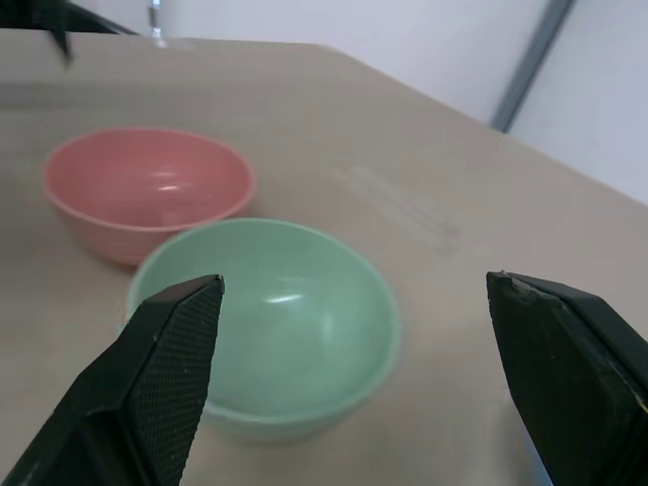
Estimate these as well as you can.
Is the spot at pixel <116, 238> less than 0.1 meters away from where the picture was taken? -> no
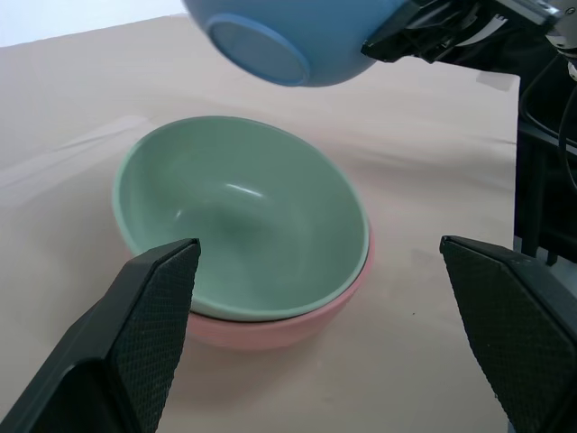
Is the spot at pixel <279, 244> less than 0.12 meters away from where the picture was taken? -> no
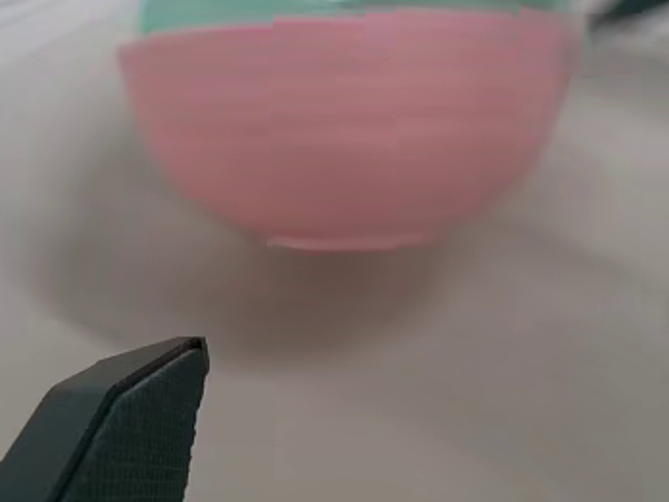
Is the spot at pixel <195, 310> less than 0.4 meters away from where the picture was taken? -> yes
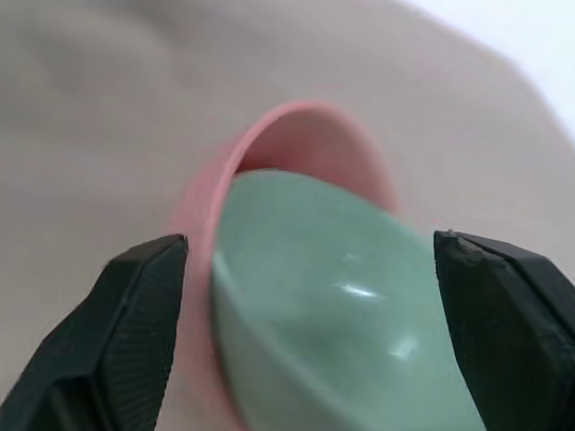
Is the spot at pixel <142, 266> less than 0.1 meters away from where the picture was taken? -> yes
